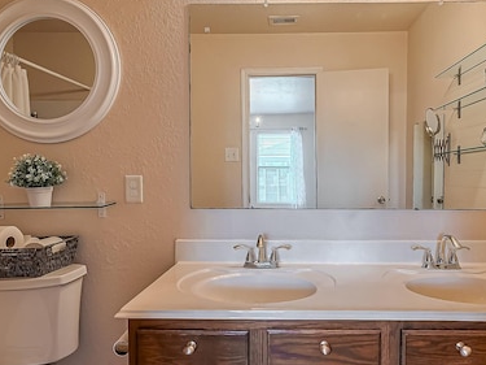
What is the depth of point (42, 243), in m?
1.564
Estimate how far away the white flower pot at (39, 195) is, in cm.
160.8
